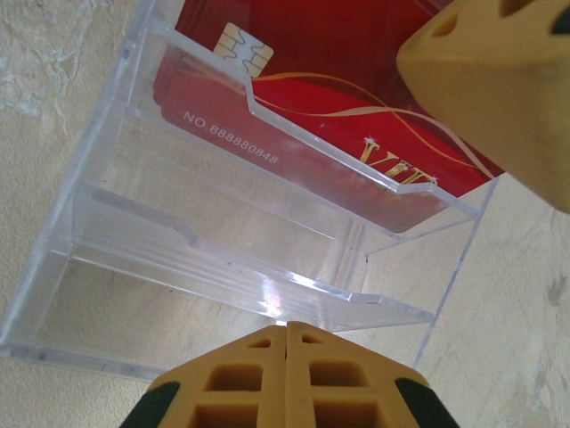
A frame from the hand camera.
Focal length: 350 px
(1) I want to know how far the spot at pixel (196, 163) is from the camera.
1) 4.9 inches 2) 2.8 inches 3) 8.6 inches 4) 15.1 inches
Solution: 1
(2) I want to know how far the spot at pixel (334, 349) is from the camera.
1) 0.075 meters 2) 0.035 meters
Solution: 1
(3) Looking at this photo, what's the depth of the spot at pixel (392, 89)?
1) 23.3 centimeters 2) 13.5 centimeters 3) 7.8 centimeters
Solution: 3
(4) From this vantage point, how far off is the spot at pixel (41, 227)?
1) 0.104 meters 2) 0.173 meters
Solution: 1
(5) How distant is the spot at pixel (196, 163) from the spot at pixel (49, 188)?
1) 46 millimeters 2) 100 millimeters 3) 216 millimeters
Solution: 1
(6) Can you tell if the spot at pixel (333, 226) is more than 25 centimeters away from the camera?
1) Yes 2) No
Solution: 2
